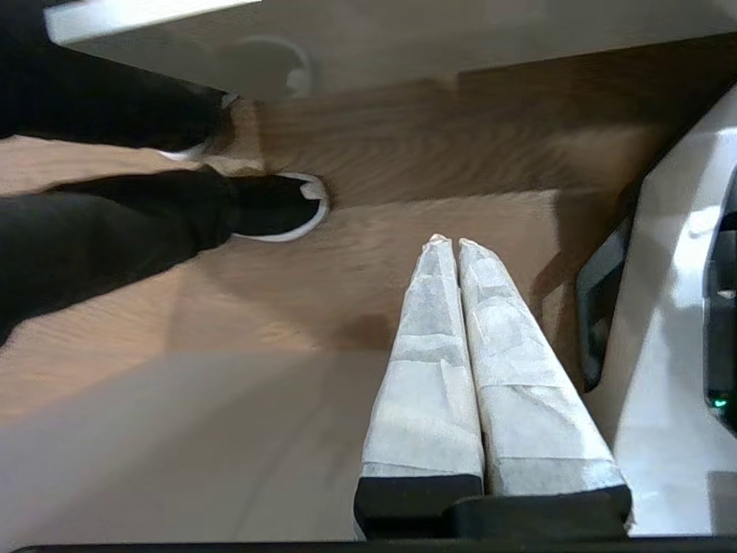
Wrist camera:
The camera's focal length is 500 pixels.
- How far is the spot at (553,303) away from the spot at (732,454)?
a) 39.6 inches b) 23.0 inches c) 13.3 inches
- c)
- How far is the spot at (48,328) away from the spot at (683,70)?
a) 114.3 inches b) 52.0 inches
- b)
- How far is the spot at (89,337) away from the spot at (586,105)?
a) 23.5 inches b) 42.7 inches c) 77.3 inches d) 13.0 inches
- b)
